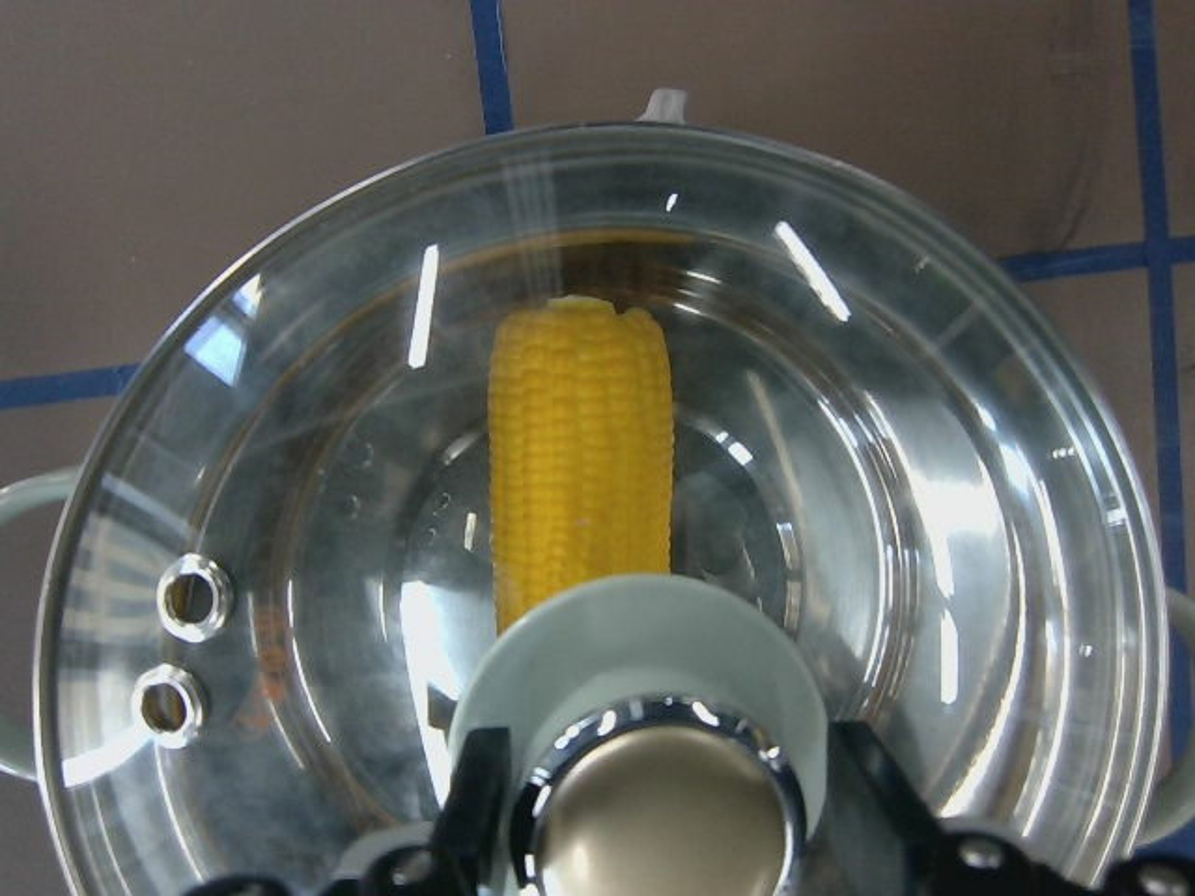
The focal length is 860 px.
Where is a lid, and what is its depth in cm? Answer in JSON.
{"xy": [906, 476], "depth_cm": 23.9}
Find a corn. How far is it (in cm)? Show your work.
Location: (579, 372)
Edges: (492, 463), (671, 463)
Size in the image = 671 − 492 = 179 px
Physical size ≈ 4.8 cm
Depth = focal length × physical size ÷ size in the image = 860 × 4.8 ÷ 179 = 23.1 cm
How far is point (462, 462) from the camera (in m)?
0.258
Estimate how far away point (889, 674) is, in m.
0.258
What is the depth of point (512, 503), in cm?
23.1
